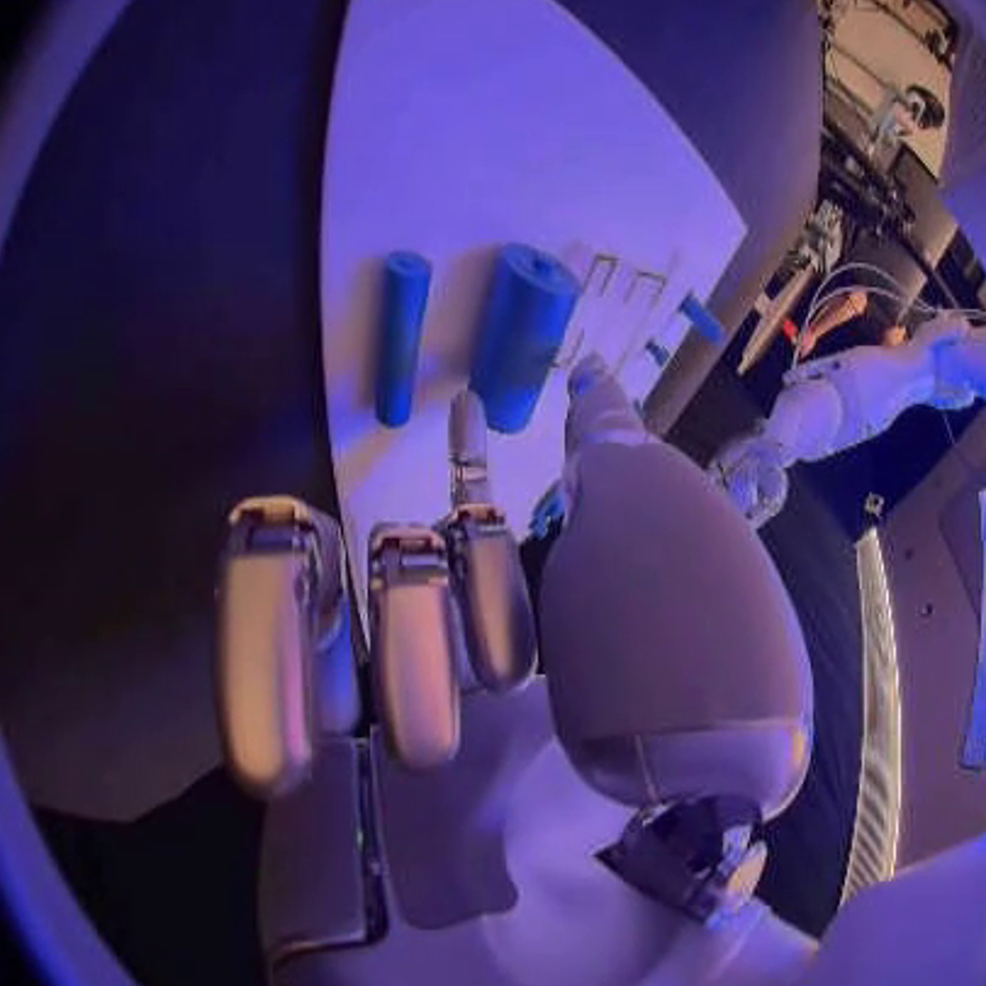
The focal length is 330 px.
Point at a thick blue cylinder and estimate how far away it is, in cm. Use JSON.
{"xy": [531, 295], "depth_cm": 10.5}
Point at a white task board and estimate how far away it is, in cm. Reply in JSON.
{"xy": [446, 169], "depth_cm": 8.0}
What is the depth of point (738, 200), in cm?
21.9
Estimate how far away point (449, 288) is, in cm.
11.2
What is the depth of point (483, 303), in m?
0.128
